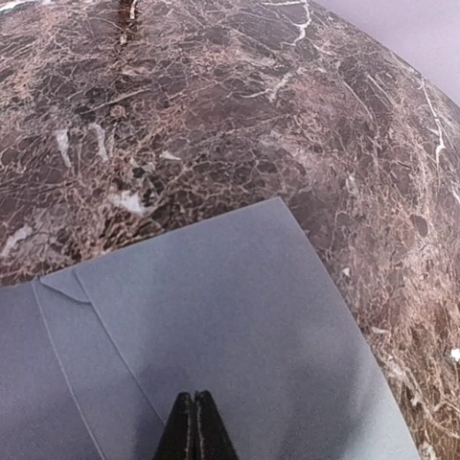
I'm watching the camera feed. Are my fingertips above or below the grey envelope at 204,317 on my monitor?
below
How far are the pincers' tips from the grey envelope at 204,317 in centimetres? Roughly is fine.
3 centimetres
